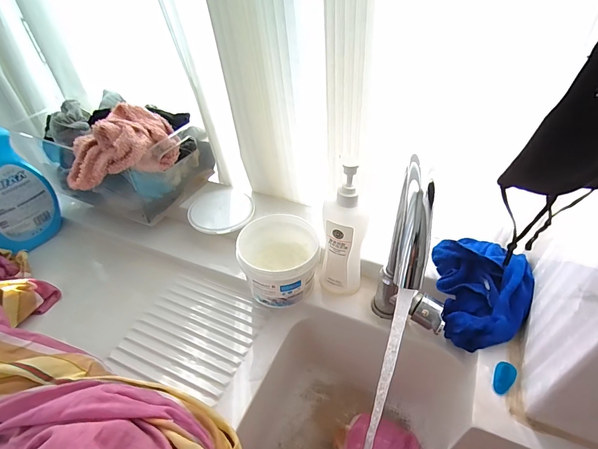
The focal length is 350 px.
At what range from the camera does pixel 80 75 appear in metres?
0.754

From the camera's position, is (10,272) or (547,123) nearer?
(547,123)

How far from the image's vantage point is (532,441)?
0.372m

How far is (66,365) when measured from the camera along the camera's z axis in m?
0.426

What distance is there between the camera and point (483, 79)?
46.0 cm

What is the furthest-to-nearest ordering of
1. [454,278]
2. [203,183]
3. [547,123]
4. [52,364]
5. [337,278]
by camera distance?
1. [203,183]
2. [337,278]
3. [454,278]
4. [52,364]
5. [547,123]

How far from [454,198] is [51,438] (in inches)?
22.56

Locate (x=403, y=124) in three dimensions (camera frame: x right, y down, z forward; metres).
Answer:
(0.152, -0.146, 0.513)

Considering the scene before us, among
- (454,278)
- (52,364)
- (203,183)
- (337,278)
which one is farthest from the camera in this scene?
(203,183)

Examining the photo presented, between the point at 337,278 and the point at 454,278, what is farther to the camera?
the point at 337,278

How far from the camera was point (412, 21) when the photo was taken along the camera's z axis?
16.99 inches

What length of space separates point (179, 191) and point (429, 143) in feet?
1.481

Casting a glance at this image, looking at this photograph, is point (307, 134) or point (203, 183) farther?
point (203, 183)

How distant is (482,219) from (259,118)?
382mm

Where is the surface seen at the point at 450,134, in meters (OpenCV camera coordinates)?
(0.219, -0.130, 0.509)

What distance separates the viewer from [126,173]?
0.550m

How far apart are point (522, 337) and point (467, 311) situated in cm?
6.9

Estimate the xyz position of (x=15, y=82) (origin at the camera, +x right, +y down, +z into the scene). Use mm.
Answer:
(-568, -285, 704)

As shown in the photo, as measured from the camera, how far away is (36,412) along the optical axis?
1.179 ft

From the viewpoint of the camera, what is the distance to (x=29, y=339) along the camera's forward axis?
0.451 metres

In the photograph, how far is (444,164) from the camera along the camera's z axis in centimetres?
52.8

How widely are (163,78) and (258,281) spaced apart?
0.705 meters

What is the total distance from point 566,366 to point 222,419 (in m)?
0.366
